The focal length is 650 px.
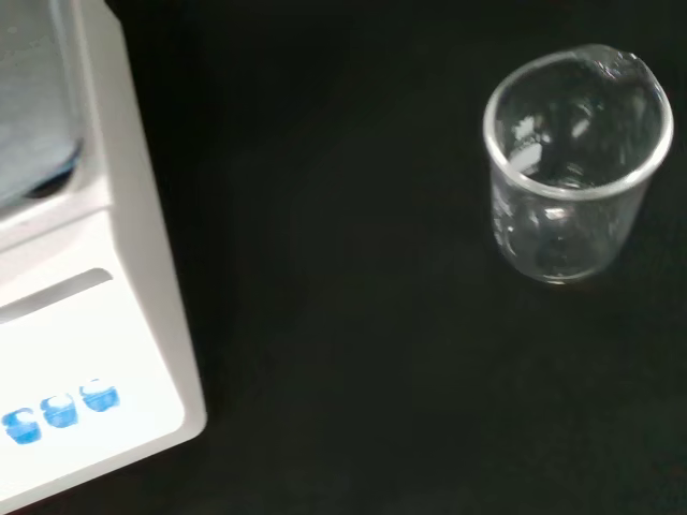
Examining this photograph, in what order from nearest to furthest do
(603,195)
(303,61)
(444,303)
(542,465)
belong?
(603,195) < (542,465) < (444,303) < (303,61)

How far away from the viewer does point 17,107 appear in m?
0.255

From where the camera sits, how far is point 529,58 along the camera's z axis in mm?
299

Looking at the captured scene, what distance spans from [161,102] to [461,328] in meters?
0.193

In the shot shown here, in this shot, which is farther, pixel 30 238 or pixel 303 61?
pixel 303 61

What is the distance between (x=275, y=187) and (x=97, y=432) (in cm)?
12.8

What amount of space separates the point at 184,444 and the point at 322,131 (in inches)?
5.96

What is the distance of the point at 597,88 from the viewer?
213 millimetres

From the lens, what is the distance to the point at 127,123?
300 mm

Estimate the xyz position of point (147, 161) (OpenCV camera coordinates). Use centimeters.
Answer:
(-9.3, -4.6, 30.9)

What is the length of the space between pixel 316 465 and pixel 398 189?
0.120 metres

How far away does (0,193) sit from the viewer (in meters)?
0.237

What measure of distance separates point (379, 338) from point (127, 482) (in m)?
0.114

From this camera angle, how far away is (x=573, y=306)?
0.250 metres

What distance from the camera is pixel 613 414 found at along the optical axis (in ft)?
0.760

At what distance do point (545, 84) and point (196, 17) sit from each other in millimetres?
215

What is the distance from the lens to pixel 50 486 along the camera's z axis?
24.6cm

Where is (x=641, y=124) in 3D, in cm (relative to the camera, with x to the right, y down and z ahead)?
(9.0, -4.1, 20.3)

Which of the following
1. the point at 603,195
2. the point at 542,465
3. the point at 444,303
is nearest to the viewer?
the point at 603,195

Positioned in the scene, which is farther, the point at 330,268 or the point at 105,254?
the point at 330,268

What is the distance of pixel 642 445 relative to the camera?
0.741 ft

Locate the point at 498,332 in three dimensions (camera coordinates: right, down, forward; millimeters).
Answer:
(58, 28, 252)

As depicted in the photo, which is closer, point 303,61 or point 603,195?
point 603,195
